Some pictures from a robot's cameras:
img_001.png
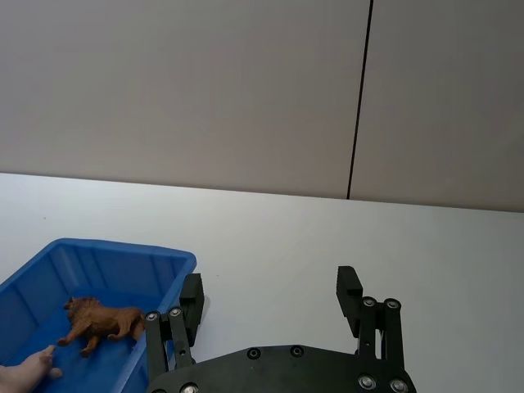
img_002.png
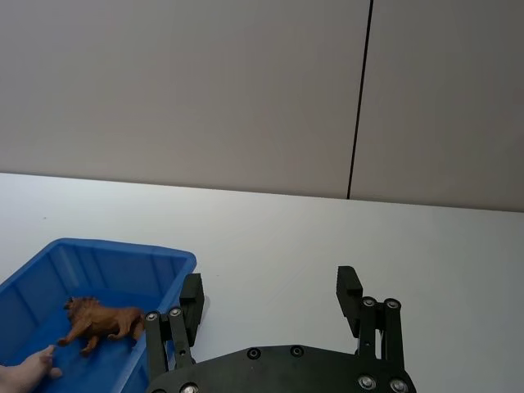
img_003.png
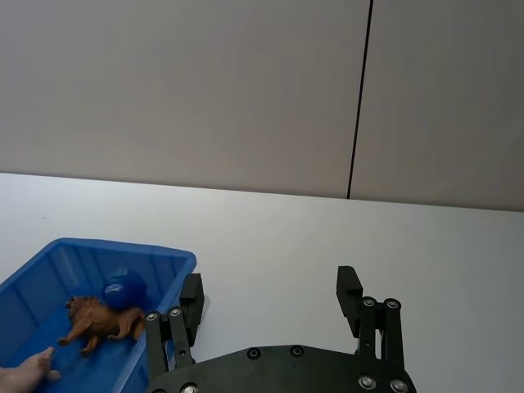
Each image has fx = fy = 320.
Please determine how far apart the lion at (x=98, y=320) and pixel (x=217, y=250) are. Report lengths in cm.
18.0 cm

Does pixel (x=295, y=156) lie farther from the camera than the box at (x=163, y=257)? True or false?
true

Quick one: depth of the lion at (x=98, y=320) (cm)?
32.9 cm

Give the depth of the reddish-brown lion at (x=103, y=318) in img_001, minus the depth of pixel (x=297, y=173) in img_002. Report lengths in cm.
-24.0 cm

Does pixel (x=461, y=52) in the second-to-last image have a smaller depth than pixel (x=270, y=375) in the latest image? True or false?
false

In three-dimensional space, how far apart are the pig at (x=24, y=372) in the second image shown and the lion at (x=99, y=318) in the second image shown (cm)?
7.0 cm

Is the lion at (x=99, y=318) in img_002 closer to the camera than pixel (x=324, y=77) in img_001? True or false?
true

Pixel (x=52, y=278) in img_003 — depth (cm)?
36.5 cm

